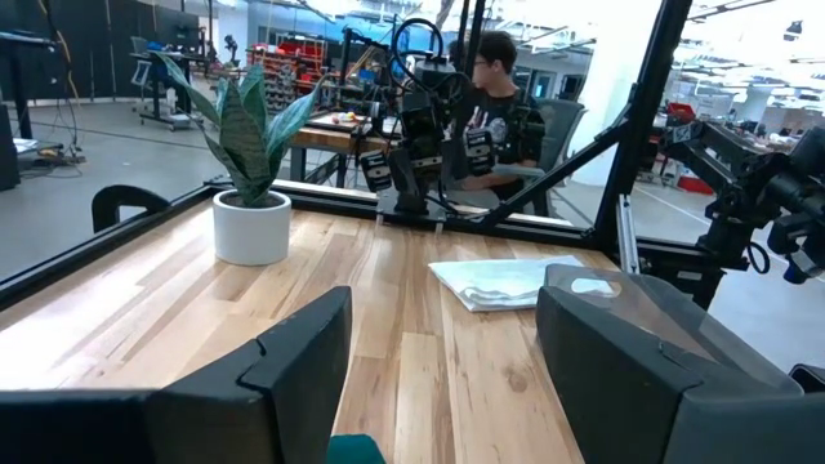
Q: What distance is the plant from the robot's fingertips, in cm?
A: 44.4
